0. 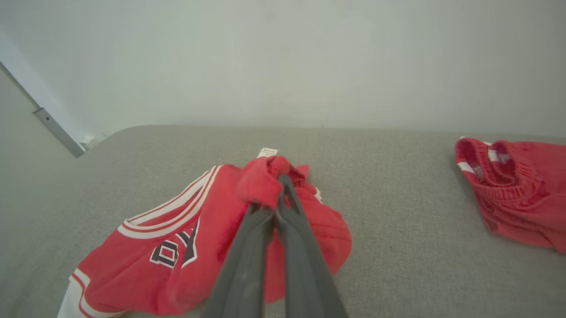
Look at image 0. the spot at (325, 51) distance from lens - 44.7 centimetres.
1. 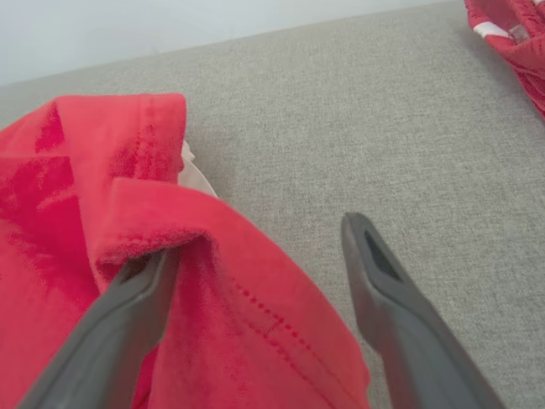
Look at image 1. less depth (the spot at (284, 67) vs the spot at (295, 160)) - The spot at (295, 160).
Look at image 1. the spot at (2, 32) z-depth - 49.2 centimetres.
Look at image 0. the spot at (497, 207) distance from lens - 20.5 centimetres.
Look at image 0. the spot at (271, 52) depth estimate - 48.1 centimetres.
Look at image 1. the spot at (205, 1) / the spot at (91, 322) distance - 45.9 centimetres.
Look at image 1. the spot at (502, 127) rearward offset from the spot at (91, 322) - 12.1 centimetres.
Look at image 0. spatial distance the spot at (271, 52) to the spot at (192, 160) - 29.4 centimetres.
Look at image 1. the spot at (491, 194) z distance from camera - 17.1 centimetres.
